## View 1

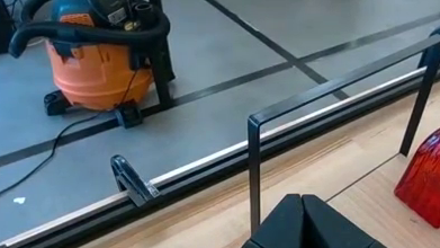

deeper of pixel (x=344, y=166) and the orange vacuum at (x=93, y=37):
The orange vacuum at (x=93, y=37).
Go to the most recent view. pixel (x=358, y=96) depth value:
1.7 ft.
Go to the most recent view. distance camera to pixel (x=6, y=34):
8.3 ft.
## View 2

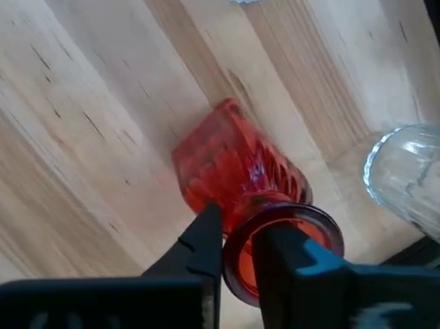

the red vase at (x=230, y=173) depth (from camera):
0.4 ft.
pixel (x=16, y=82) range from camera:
0.5 ft.
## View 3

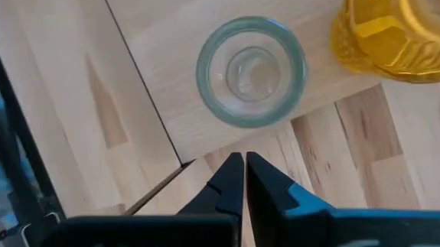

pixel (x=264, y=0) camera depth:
0.6 ft.
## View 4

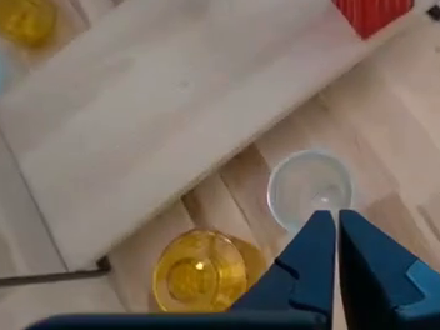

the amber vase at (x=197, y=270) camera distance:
0.9 ft.
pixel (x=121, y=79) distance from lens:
1.3 ft.
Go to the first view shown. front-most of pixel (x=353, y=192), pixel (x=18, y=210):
Pixel (x=353, y=192).
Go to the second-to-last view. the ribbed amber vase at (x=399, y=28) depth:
0.3 ft.
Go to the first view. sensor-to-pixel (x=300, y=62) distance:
7.6 ft.
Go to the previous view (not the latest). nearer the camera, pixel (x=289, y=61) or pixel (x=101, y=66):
Pixel (x=289, y=61).
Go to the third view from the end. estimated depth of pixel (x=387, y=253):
0.8 ft.
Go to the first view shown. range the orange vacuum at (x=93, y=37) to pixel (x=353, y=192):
4.9 ft.
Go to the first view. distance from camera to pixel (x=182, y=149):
5.7 ft.
